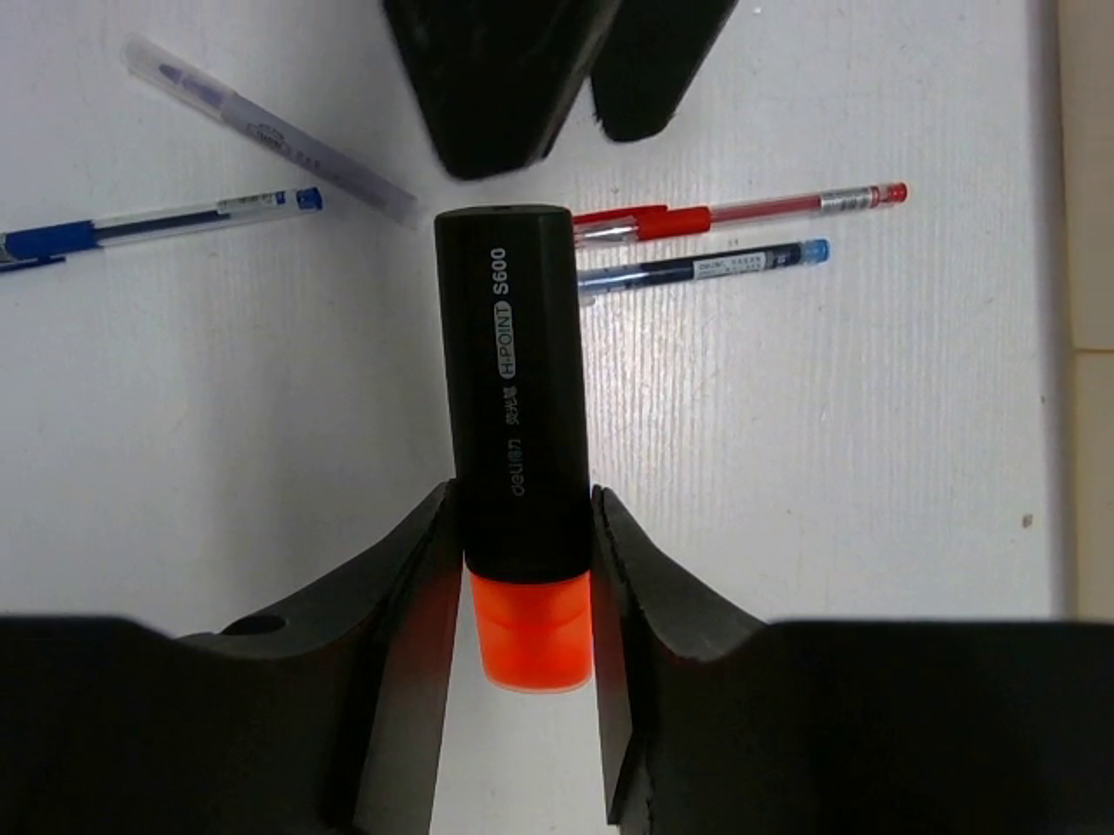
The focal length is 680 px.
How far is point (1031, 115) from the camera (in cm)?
28.3
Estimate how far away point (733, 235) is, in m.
0.278
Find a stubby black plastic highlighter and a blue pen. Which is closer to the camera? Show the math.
Stubby black plastic highlighter: pixel (505, 256), depth ≈ 11.4 cm
Blue pen: pixel (32, 247), depth ≈ 25.1 cm
Depths: 11.4 < 25.1
Closer: stubby black plastic highlighter
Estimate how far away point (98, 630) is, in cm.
3.4
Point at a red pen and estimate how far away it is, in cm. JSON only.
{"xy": [629, 225], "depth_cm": 27.1}
